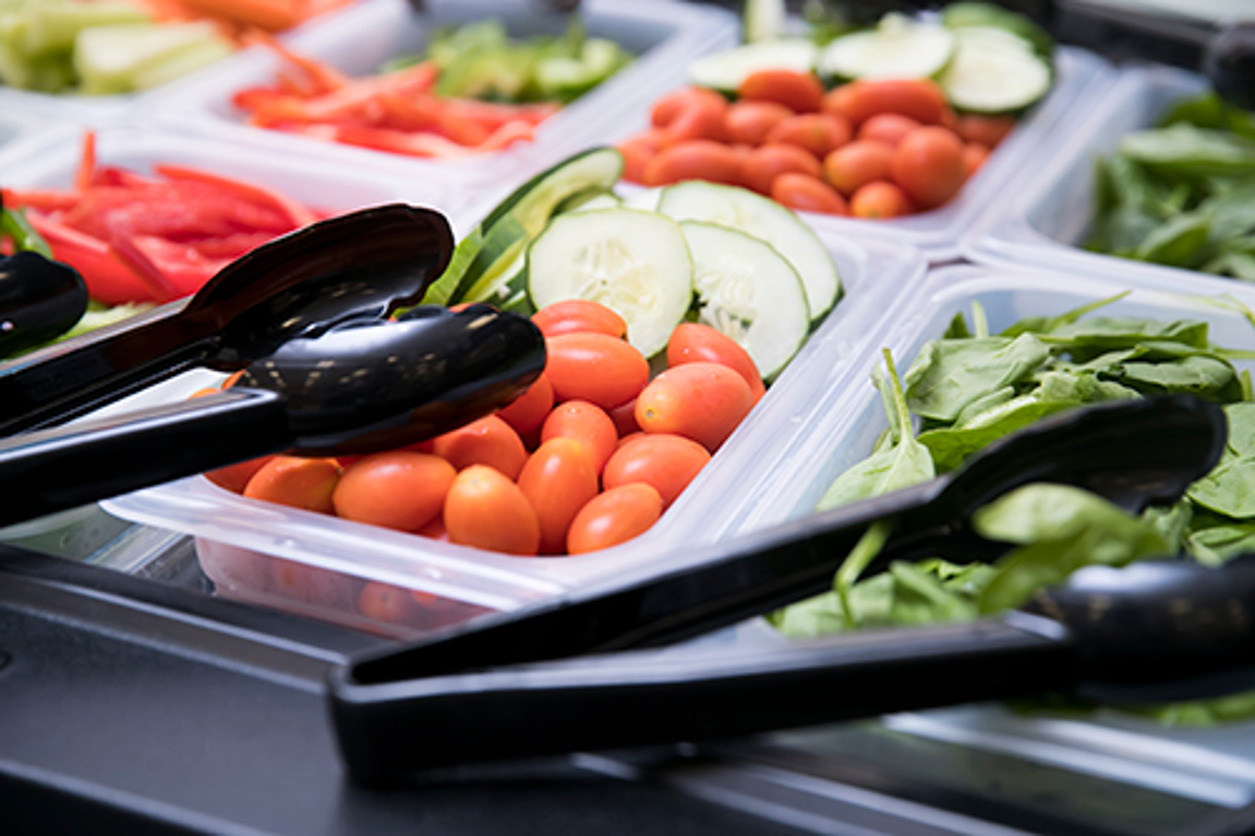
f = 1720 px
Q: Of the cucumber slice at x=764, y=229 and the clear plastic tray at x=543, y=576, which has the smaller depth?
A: clear plastic tray
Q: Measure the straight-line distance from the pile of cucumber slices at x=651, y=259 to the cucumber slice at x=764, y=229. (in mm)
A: 50
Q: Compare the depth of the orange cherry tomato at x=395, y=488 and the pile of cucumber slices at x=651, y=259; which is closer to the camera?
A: orange cherry tomato
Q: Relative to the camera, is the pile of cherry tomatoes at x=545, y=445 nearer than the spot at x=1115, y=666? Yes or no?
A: No.
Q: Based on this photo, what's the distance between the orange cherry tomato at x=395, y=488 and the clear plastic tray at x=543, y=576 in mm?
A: 41
